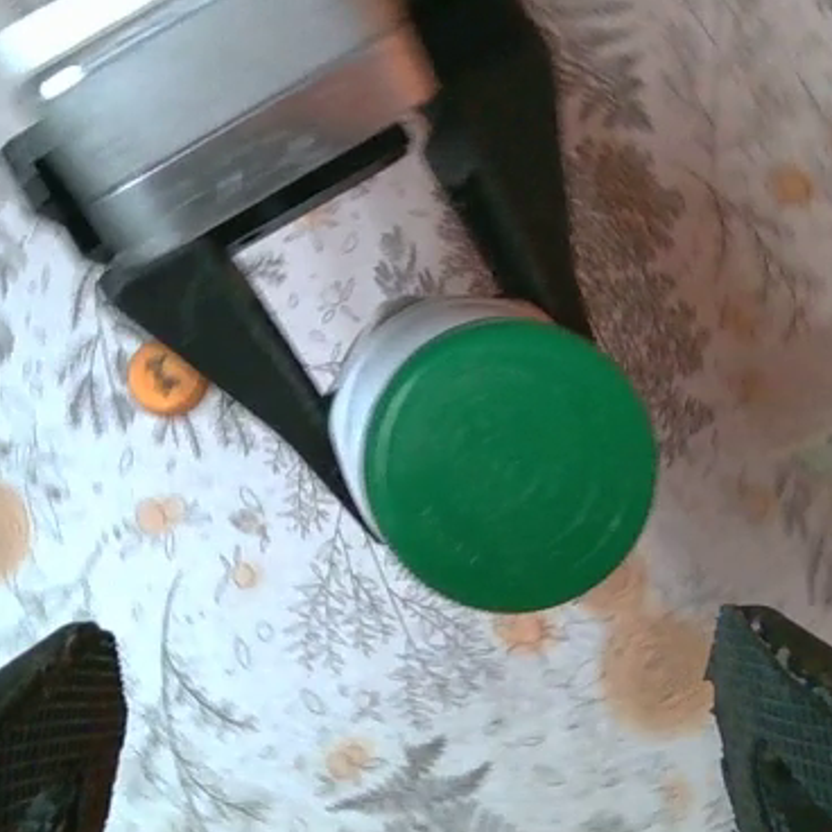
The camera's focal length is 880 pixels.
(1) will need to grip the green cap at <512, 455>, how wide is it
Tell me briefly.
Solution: Maybe 39 mm.
